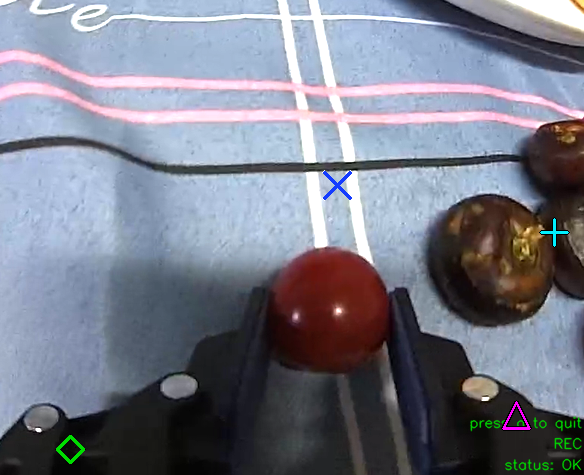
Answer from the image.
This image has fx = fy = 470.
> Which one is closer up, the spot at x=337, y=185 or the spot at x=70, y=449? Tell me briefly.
The spot at x=70, y=449 is in front.
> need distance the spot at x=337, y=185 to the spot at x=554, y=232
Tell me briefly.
Best guess: 7.6 centimetres.
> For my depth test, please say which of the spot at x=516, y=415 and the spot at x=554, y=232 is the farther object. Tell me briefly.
The spot at x=554, y=232.
